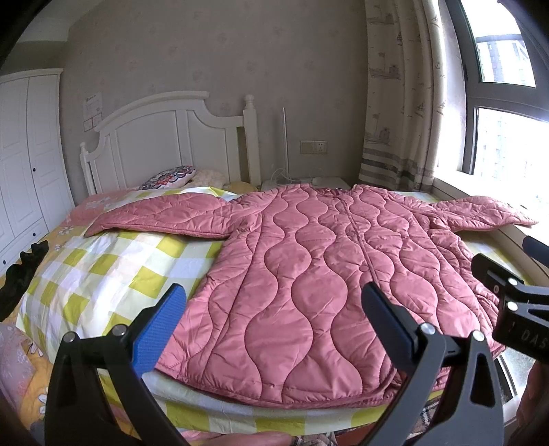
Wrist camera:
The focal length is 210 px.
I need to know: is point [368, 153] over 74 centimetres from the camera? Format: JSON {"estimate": true}
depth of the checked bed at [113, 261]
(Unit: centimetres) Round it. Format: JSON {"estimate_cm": 31}
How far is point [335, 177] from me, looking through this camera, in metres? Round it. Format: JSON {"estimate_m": 1.33}
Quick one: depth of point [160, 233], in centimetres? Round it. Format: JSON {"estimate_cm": 41}
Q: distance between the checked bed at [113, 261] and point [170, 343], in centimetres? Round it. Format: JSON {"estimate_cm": 23}
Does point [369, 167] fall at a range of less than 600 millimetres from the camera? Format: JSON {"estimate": false}
